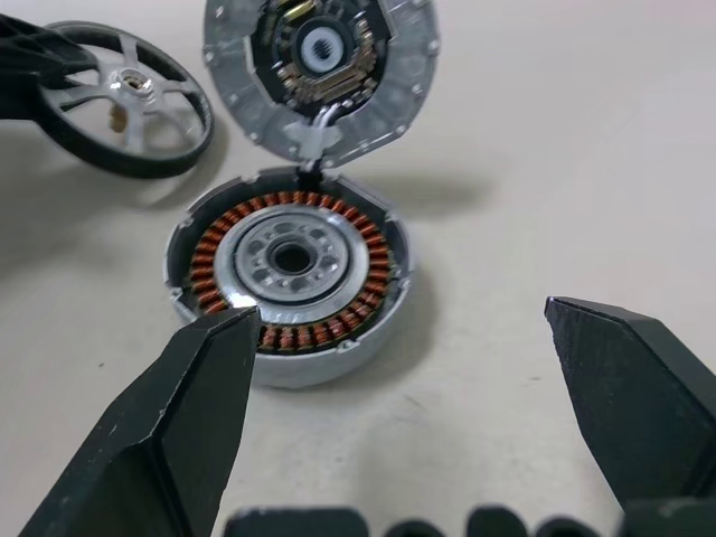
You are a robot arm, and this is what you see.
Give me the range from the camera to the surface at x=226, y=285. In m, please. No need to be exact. ~0.16 m
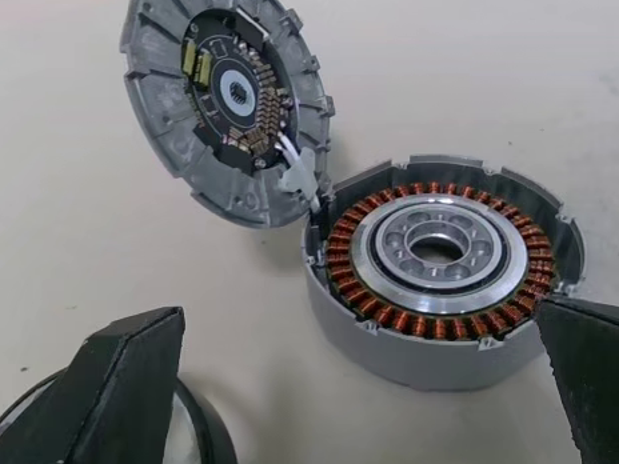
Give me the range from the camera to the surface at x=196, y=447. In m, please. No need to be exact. ~0.11 m
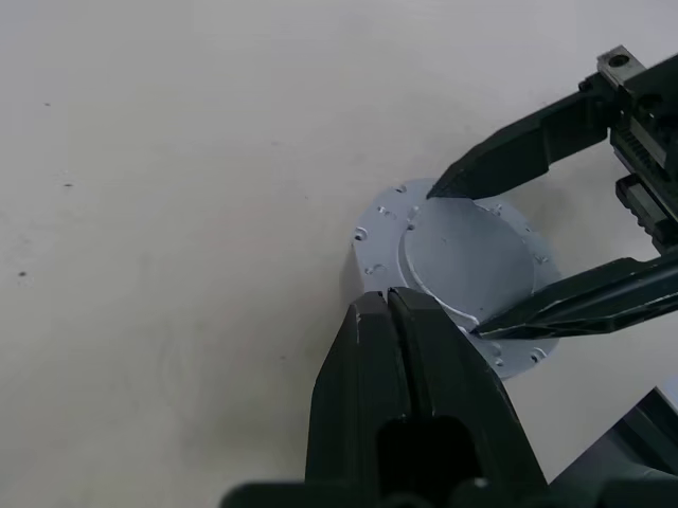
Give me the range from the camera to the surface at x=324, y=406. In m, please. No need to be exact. ~0.06 m
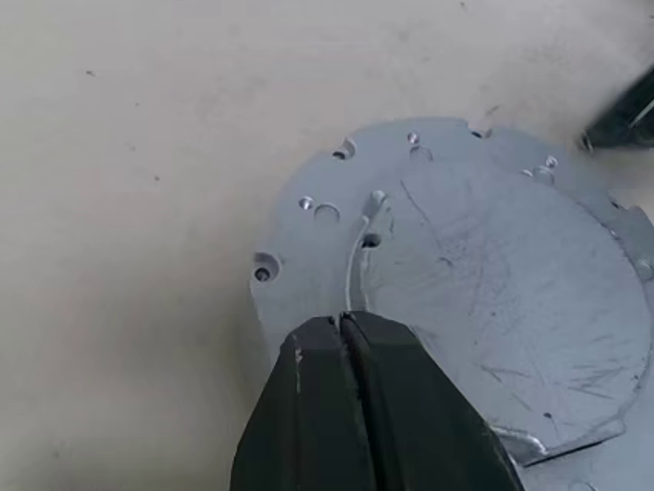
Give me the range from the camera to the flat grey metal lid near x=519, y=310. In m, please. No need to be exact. ~0.11 m
